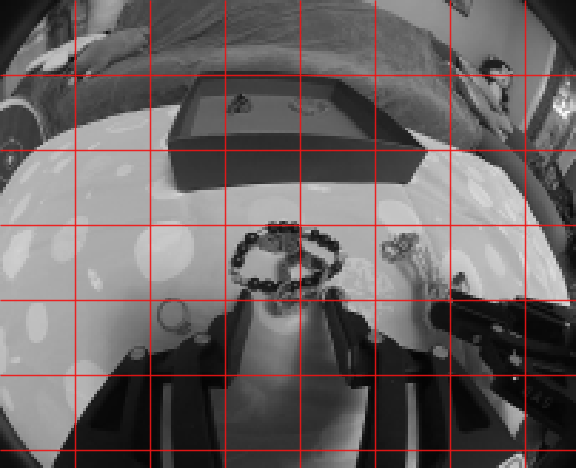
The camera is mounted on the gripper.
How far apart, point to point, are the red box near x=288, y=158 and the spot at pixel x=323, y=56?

~90.2 centimetres

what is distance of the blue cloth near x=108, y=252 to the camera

~12.2 centimetres

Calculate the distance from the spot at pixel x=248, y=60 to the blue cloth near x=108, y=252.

~75.1 centimetres

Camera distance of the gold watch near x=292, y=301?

~11.6 centimetres

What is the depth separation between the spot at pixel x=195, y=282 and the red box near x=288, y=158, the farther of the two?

~4.0 centimetres

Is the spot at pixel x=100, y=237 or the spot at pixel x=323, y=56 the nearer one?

the spot at pixel x=100, y=237

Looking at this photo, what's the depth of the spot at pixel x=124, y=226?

~13.6 centimetres

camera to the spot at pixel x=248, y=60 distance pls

~55.4 centimetres

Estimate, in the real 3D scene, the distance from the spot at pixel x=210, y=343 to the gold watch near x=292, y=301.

~5.4 centimetres

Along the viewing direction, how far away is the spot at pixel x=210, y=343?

~7.2 centimetres

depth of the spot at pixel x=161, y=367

~6.3 centimetres

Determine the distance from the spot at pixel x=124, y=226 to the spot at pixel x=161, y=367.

~12.2 centimetres

